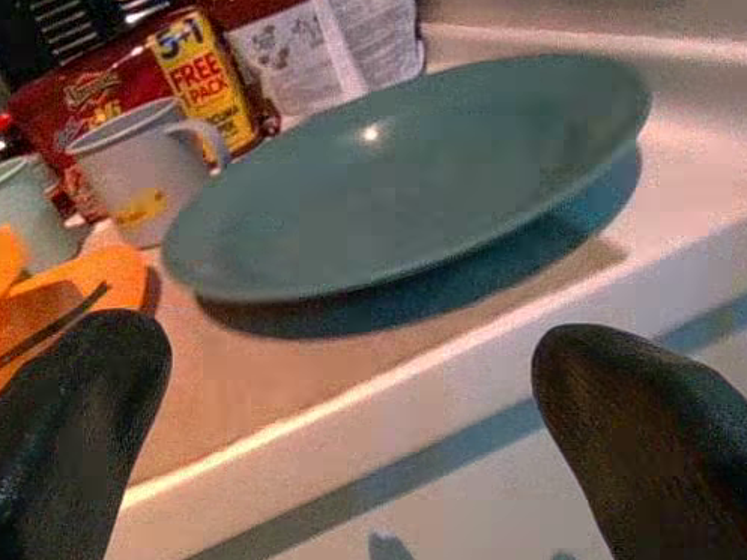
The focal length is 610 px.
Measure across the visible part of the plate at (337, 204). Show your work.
Real size ≈ 22.2 cm
Opposite edges: (168, 271), (644, 85)
Apparent size = √((644 − 168)² + (271 − 85)²) = 511 px
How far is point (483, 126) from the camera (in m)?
0.334
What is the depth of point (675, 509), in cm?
6.8
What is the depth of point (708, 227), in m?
0.221
